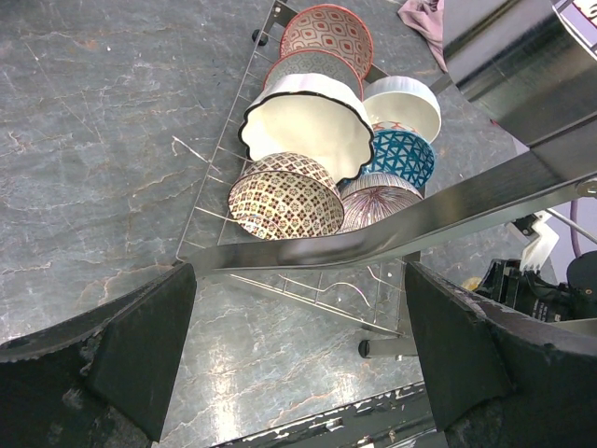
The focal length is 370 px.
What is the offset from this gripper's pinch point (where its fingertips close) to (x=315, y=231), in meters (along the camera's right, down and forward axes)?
(0.015, -0.010, 0.246)

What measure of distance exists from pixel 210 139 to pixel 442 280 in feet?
1.257

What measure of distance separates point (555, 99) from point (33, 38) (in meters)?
0.474

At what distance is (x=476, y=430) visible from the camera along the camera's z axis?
8.9 centimetres

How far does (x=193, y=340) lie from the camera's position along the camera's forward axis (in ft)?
1.215

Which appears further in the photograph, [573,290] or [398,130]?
[398,130]

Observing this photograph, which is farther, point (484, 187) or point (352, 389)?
point (352, 389)

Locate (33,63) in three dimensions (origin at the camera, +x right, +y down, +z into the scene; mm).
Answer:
(-278, -163, 369)

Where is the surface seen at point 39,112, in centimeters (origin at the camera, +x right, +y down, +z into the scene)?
(-26.4, -11.1, 35.9)

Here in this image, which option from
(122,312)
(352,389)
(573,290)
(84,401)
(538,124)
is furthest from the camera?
(352,389)

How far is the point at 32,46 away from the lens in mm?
373

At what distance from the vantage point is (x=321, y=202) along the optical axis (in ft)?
1.254

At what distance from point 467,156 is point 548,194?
661 millimetres

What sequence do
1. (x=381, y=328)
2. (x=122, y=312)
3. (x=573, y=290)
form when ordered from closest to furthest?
(x=122, y=312)
(x=573, y=290)
(x=381, y=328)

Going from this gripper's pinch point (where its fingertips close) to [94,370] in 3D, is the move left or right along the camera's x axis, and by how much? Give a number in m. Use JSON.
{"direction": "left", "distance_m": 0.042}

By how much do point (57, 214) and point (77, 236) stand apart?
0.028 meters

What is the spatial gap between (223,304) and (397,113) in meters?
0.317

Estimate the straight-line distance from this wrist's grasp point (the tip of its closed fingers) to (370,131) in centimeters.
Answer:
23.7

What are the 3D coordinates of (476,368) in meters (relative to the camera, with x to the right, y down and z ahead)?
(0.042, 0.035, 0.088)

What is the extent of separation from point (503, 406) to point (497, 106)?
87 millimetres

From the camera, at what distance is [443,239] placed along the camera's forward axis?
0.501 ft

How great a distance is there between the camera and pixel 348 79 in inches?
15.23

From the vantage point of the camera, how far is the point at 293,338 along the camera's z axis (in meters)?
0.425

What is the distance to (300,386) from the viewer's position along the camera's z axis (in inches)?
16.23

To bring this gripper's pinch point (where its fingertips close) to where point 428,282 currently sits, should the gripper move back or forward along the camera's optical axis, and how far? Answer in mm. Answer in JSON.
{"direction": "back", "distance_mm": 28}

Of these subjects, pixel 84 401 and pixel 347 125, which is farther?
pixel 347 125

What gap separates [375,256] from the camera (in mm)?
178
